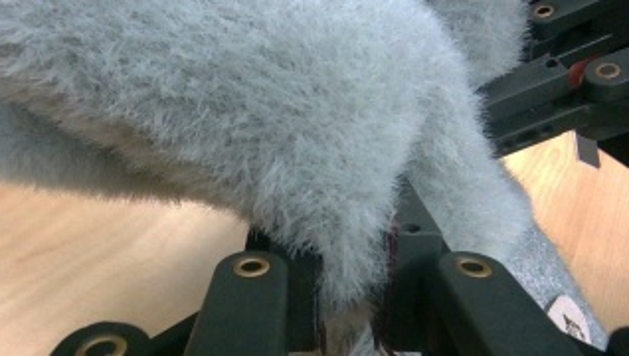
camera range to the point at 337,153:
0.09 metres
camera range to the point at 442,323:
0.07 metres
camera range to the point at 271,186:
0.08 metres
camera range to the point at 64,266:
0.22 metres
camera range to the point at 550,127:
0.11 metres
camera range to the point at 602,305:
0.31 metres
